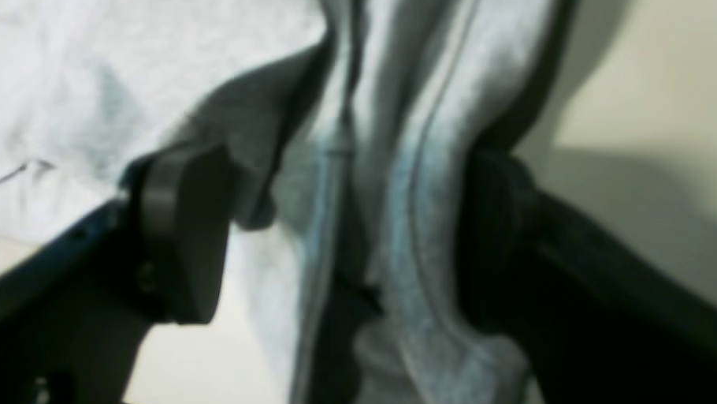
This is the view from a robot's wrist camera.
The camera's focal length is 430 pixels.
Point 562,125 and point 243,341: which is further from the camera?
point 243,341
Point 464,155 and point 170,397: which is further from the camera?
point 170,397
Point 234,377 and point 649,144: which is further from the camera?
point 234,377
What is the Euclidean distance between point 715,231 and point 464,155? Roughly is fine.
about 2 inches
